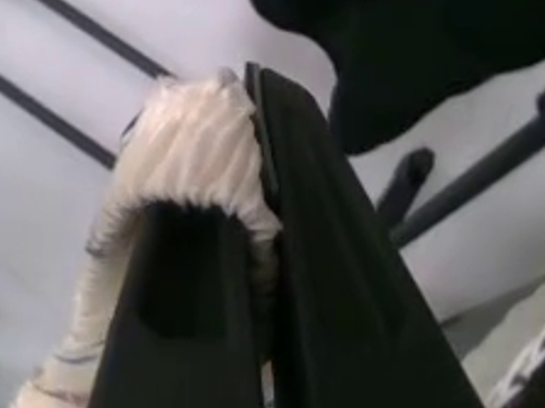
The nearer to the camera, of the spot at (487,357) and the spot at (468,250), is the spot at (487,357).
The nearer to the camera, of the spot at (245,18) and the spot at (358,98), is the spot at (358,98).
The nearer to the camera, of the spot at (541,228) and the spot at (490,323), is the spot at (490,323).
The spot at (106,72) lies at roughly 1.018 m from the camera.
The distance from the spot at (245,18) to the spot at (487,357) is 0.654 m.
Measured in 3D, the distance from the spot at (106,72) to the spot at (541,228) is 0.622 m.
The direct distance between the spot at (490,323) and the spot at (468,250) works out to 0.378 m.
